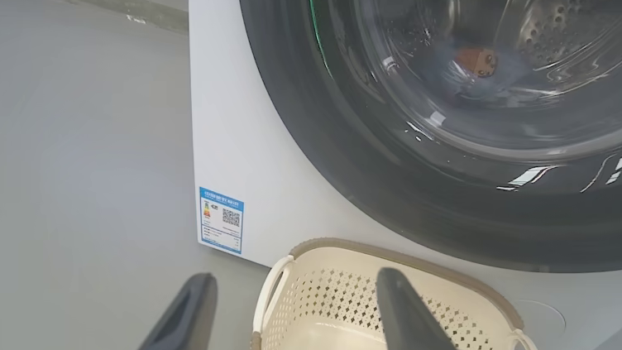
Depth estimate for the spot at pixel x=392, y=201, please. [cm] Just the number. 42.8
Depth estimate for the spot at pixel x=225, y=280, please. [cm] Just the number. 59.5
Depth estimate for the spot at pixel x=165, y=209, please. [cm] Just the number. 69.2
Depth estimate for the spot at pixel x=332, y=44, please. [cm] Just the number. 38.3
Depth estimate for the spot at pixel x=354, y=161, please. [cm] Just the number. 41.9
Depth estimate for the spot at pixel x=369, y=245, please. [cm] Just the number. 51.2
